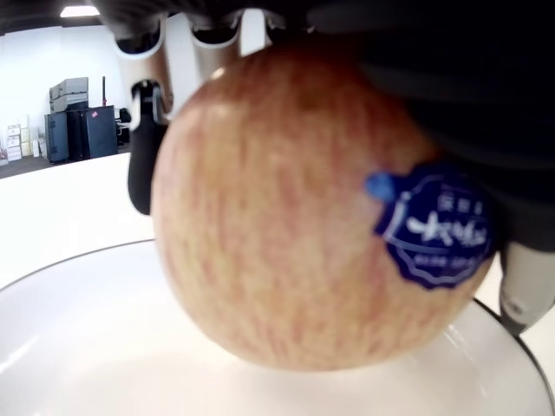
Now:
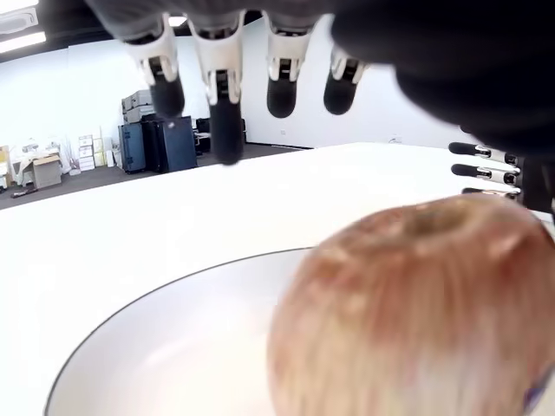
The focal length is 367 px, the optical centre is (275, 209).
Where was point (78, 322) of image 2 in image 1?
out of view
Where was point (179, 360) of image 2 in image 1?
[43, 353]
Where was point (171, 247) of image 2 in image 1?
[65, 236]
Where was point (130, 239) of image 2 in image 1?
[30, 228]
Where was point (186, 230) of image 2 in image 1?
[82, 218]
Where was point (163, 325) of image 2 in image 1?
[28, 315]
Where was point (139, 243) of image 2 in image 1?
[37, 232]
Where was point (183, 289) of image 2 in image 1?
[49, 278]
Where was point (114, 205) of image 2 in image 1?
[23, 194]
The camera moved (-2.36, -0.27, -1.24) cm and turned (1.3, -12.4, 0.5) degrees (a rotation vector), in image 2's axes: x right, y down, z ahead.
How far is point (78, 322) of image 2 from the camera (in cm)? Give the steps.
Same point in image 1: out of view, so can't triangulate
Depth by eye ≈ 18.3 cm
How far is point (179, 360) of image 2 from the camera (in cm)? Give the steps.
Same point in image 1: (43, 353)
Lens distortion: too large to triangulate
Depth by eye ≈ 12.7 cm
